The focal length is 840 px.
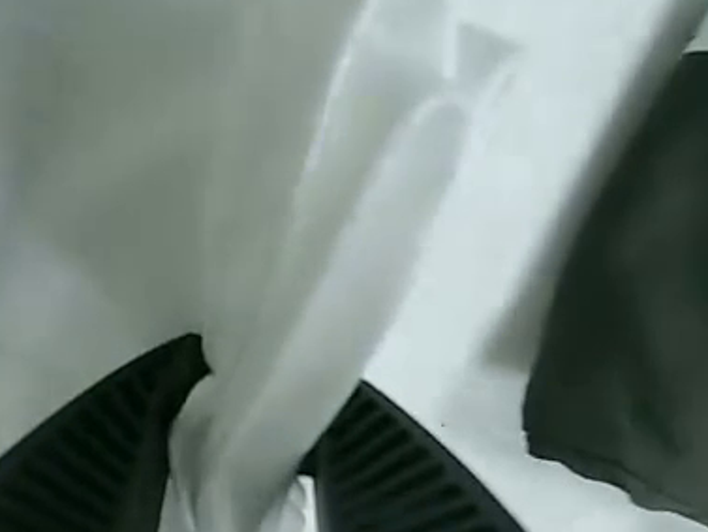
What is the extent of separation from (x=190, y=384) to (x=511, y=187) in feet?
0.386

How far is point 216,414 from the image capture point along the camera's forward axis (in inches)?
4.81

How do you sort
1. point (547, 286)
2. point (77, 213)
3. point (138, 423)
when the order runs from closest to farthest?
point (138, 423), point (77, 213), point (547, 286)

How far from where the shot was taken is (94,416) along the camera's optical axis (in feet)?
0.357

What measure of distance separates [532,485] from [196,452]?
14.1 cm

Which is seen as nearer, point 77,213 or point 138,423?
point 138,423

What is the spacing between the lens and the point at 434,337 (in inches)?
8.82

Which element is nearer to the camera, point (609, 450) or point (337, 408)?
point (337, 408)

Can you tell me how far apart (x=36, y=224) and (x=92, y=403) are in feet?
0.299

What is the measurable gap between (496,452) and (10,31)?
0.533ft

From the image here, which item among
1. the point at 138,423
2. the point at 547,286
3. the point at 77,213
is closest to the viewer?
the point at 138,423

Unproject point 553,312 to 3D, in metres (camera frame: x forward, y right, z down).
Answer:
(0.223, 0.051, 0.012)

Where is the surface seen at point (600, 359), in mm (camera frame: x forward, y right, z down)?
(208, 58, 22)

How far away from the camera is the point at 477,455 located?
0.235m

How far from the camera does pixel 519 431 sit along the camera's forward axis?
23.5 cm

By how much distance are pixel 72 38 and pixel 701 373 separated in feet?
0.528

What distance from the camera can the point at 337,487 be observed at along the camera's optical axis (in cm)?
10.2

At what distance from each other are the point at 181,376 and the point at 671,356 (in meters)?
0.128

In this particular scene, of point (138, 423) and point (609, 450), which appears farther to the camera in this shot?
point (609, 450)

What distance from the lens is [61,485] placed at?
96 millimetres

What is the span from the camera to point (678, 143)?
0.672 ft

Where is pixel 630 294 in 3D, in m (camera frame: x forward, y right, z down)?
(0.207, 0.065, 0.007)

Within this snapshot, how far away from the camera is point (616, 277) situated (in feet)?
0.685
